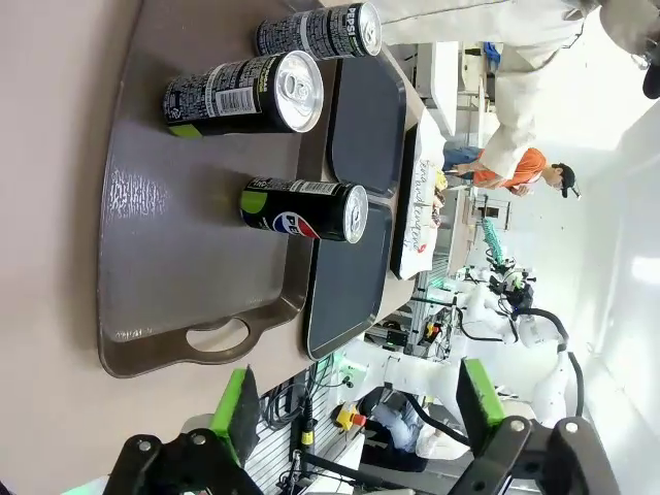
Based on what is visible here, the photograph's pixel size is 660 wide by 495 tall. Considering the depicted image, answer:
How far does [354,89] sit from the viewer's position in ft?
1.814

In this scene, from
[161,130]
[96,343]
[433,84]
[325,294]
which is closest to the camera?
[96,343]

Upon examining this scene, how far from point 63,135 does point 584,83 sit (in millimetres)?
4731

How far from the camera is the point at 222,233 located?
1.113ft

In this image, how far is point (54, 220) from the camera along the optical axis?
0.627ft

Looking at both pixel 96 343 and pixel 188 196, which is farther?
pixel 188 196

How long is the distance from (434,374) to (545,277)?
136.59 inches

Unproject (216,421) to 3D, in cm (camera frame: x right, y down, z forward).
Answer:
(-3.3, 4.9, 9.9)

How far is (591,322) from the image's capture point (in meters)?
3.552

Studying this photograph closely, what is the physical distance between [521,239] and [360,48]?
13.606ft

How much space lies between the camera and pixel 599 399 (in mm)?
3235

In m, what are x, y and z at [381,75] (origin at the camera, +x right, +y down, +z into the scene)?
(0.097, -0.335, 0.649)

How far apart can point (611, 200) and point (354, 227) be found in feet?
14.521

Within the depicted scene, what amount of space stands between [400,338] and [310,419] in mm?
1872

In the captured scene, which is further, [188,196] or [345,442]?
[345,442]

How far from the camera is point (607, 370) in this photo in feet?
10.853

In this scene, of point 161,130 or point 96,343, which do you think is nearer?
point 96,343

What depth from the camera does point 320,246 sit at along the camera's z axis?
1.693 ft

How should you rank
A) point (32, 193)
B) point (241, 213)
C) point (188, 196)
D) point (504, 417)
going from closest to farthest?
point (504, 417)
point (32, 193)
point (188, 196)
point (241, 213)

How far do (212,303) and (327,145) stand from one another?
10.94 inches

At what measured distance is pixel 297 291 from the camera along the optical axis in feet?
1.500

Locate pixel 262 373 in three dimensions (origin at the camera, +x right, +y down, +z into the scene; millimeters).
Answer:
(-84, 150, 443)

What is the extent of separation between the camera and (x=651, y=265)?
9.525 ft
